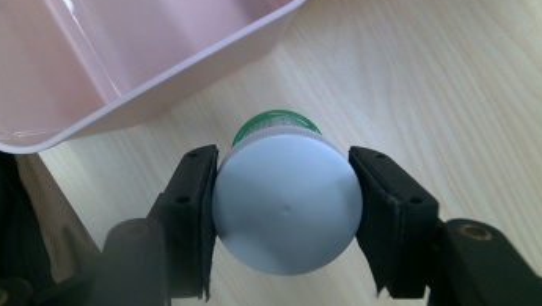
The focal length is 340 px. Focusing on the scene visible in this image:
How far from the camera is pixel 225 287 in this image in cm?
27.4

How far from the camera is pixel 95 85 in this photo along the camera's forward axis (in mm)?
247

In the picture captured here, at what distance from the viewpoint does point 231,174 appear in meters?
0.087

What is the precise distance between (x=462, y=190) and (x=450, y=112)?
6.3 centimetres

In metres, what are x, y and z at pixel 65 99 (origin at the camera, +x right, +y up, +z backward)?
(-0.126, 0.033, -0.201)

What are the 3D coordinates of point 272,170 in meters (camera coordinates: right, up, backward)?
(0.000, -0.004, -0.086)

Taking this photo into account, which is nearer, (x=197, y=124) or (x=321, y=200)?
(x=321, y=200)

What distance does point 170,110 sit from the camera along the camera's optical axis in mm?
254

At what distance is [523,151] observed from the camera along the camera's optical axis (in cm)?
27.3

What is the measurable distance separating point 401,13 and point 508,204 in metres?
0.172

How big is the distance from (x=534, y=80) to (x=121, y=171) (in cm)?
32.0

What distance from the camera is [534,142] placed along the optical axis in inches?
10.72

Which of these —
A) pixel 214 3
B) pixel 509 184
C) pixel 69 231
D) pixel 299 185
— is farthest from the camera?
pixel 69 231

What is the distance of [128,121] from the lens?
198 millimetres

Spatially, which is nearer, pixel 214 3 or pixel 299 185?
pixel 299 185

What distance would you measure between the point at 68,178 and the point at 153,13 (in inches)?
5.59

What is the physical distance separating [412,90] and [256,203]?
0.214 m

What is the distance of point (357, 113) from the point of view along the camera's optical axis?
10.31 inches

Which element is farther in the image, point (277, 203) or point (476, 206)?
point (476, 206)

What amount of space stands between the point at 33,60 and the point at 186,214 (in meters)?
0.179

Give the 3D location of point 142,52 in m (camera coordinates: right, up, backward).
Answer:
(-0.095, 0.074, -0.246)

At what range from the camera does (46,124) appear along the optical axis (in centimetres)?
17.0

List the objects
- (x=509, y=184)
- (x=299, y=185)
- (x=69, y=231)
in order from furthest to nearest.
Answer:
(x=69, y=231), (x=509, y=184), (x=299, y=185)
